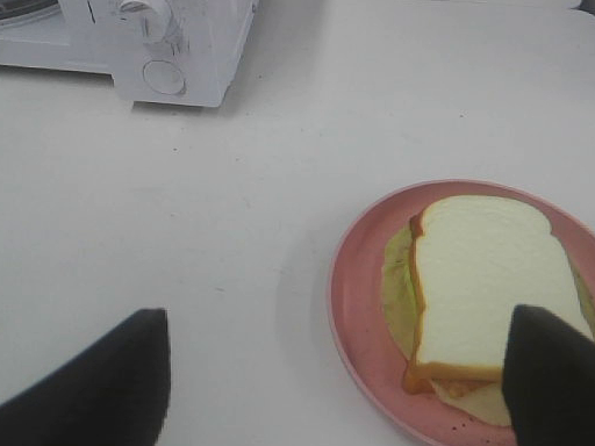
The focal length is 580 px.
Question: Estimate the sideways and vertical offset of the microwave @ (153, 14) from the gripper's line of sight. Answer in a sentence.
Answer: For a straight-on approach to the microwave, shift the end effector 130 millimeters left and 45 millimeters up.

Question: Compute the displacement from the fingertips to the plate @ (373, 359) in the end-effector frame. Answer in a sentence.
Answer: The move that takes the tool tip to the plate @ (373, 359), in its own frame, is 27 millimeters right, 157 millimeters down and 209 millimeters forward.

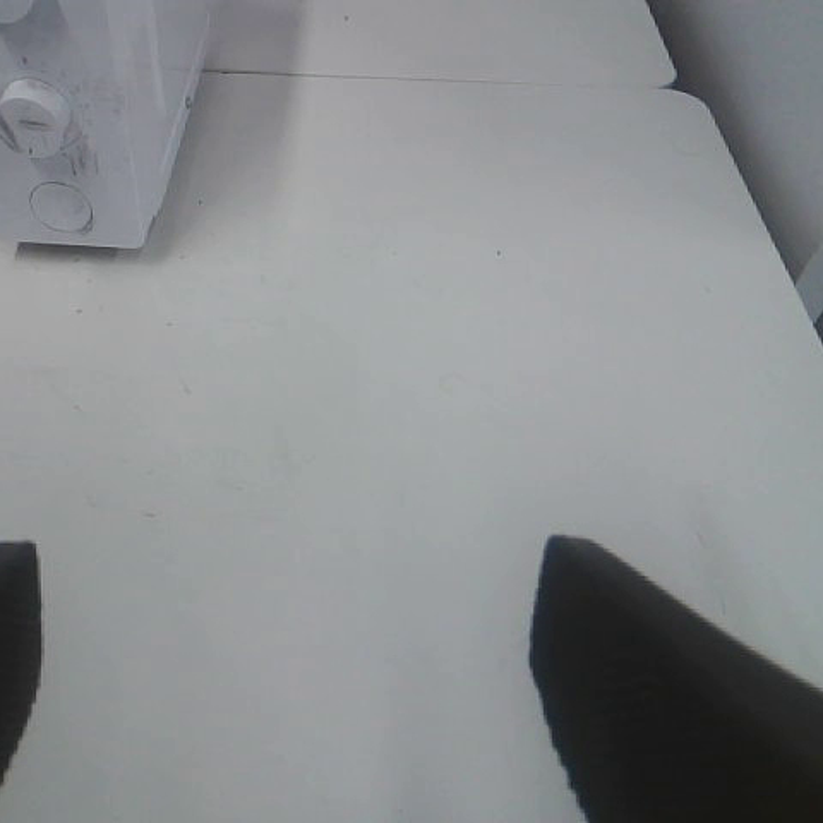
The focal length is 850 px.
Question: Estimate the sideways and vertical offset of the microwave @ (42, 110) from the gripper's line of sight. Answer in a sentence.
Answer: For a straight-on approach to the microwave, shift the end effector 119 millimeters left and 43 millimeters up.

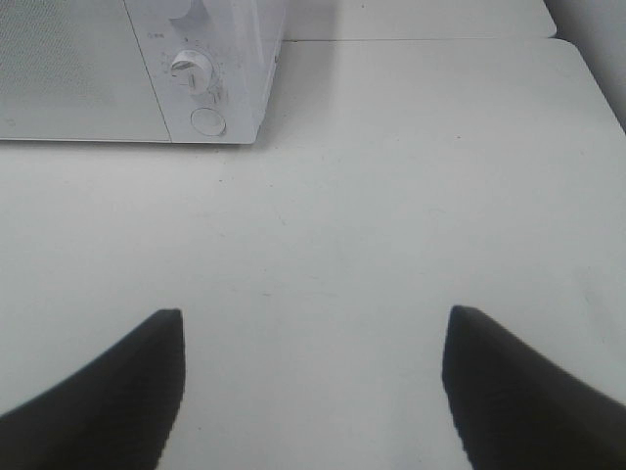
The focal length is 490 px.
Question: Estimate the sideways and vertical offset of the microwave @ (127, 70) from the gripper's line of sight. Answer in a sentence.
Answer: For a straight-on approach to the microwave, shift the end effector 170 millimeters left and 33 millimeters up.

